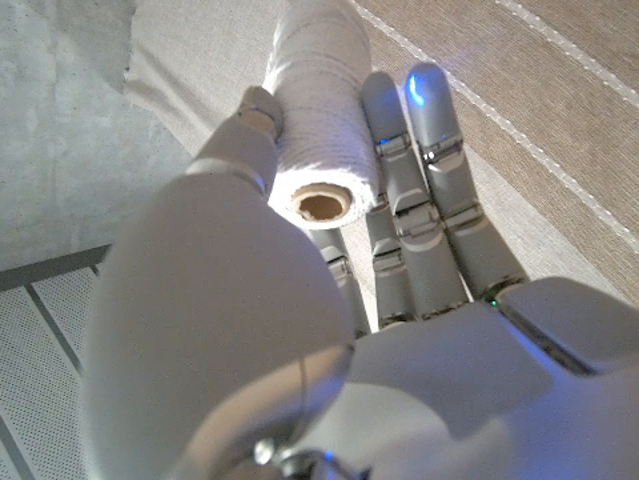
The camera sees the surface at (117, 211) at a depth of 1342 mm.
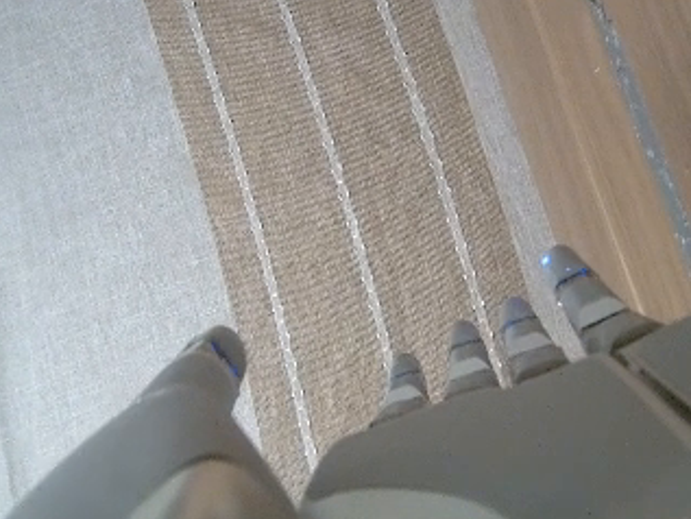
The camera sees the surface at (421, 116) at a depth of 539 mm.
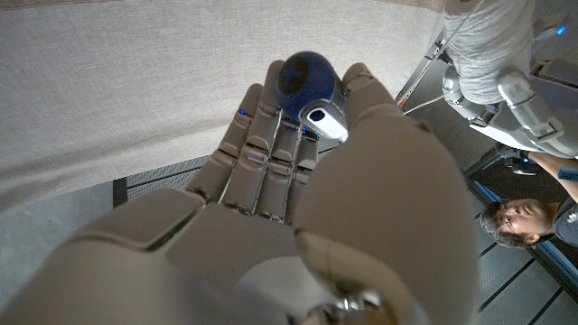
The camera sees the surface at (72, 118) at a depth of 475 mm.
